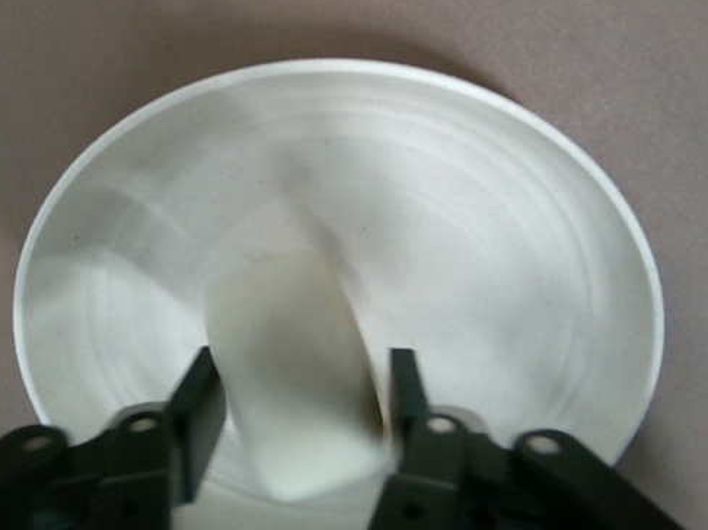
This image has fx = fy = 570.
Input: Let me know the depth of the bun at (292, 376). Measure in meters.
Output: 0.144
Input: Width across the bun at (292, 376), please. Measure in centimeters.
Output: 3.9
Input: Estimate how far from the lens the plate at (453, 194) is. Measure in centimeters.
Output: 16.6
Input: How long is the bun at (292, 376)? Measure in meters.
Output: 0.067
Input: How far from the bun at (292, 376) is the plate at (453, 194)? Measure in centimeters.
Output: 6.9
